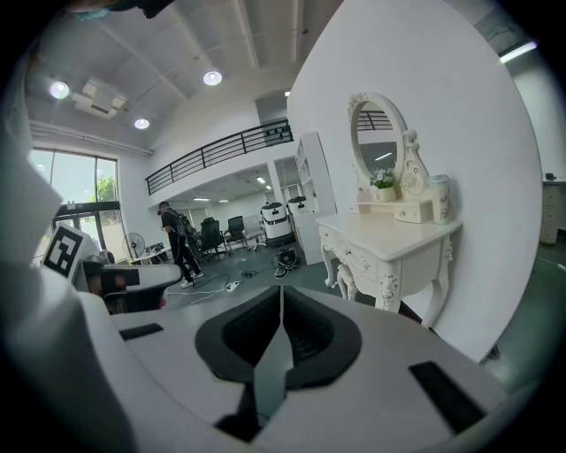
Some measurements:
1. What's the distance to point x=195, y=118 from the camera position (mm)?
3627 mm
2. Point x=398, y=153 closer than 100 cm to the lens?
yep
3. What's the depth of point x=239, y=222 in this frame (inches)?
143.0 in
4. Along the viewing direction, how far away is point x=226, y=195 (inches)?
202.5 in
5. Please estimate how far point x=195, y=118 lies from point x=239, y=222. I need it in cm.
433.0 cm
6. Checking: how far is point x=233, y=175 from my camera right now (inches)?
160.9 in
